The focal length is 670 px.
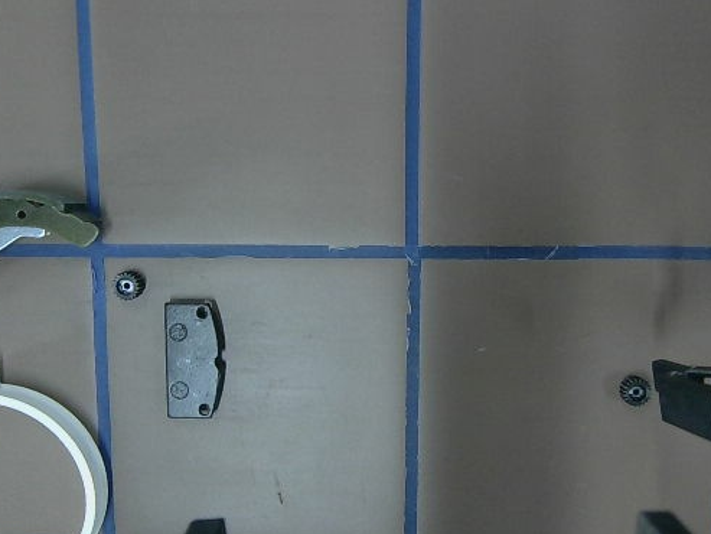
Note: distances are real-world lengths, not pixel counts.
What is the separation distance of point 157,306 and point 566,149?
32.7cm

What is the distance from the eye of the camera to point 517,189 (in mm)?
491

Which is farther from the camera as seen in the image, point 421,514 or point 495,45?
point 421,514

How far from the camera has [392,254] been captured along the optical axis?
501 millimetres

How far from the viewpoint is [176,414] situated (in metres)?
0.514

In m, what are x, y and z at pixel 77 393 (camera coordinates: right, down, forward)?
(-0.217, 0.099, 0.526)

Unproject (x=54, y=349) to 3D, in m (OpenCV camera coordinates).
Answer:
(-0.234, 0.065, 0.524)

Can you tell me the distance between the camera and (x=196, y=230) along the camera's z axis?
0.508m

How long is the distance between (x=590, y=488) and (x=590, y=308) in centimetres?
14.2

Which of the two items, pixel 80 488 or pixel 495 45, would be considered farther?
pixel 80 488

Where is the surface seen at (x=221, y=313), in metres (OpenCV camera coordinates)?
(-0.102, 0.036, 0.513)

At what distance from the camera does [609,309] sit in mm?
495

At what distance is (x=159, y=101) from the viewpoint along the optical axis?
501mm

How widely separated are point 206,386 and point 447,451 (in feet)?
0.629

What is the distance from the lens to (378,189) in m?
0.497

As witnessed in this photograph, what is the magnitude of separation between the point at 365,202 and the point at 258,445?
0.206m

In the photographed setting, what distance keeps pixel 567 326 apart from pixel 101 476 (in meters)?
0.377

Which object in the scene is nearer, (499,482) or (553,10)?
(553,10)

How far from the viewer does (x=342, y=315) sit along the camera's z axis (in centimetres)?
50.7

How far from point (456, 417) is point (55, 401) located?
312mm

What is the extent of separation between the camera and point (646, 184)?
48.5cm
